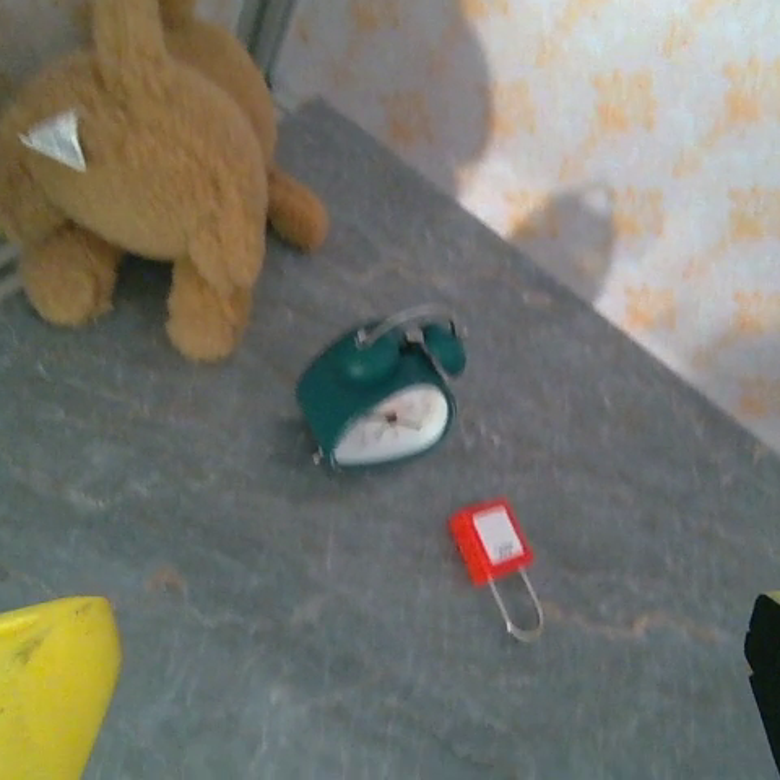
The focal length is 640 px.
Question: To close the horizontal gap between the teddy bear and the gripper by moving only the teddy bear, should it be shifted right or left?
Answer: right

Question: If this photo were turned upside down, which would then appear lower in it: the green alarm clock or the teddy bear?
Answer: the teddy bear

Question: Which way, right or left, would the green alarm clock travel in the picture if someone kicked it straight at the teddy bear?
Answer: left

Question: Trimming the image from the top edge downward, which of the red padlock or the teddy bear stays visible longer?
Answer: the red padlock

